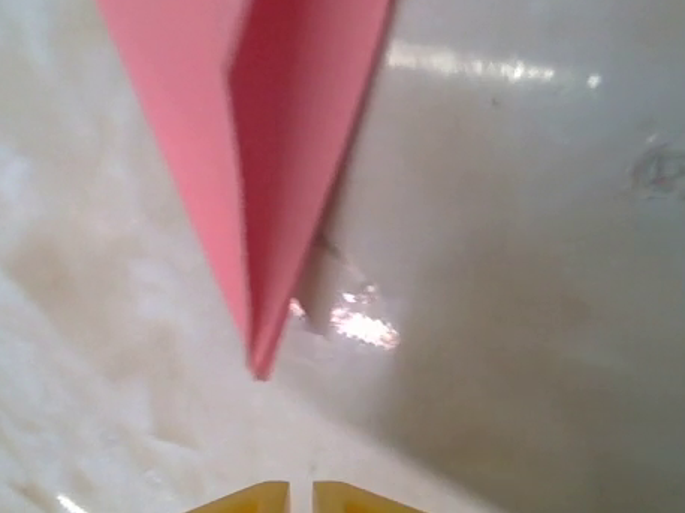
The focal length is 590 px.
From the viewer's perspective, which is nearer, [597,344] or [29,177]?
[597,344]

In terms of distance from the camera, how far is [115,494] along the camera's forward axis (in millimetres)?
145

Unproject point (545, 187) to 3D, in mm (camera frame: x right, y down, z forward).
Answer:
(26, -9, 79)

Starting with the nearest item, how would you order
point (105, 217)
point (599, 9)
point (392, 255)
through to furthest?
point (599, 9)
point (392, 255)
point (105, 217)

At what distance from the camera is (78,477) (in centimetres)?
15.2

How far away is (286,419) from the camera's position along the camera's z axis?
0.111m

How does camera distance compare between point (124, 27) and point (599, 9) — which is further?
point (124, 27)

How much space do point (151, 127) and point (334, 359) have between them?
0.176ft

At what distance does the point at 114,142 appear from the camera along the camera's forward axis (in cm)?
11.3

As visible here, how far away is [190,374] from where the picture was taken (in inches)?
4.74

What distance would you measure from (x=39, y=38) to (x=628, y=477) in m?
0.130

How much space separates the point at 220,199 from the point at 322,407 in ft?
0.136

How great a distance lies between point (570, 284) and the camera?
81 mm

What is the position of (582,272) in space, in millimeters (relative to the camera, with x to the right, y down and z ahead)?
(31, 2, 80)

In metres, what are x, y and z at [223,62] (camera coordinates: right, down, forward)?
(-0.019, -0.031, 0.095)

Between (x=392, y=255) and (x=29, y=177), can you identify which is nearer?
(x=392, y=255)

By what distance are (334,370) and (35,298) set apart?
0.084m

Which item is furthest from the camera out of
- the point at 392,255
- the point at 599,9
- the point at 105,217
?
the point at 105,217

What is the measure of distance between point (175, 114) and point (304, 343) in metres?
0.046

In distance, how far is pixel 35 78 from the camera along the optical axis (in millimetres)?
119

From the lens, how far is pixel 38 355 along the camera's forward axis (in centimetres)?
14.6

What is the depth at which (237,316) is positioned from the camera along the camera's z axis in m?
0.106

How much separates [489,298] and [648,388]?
0.023 meters
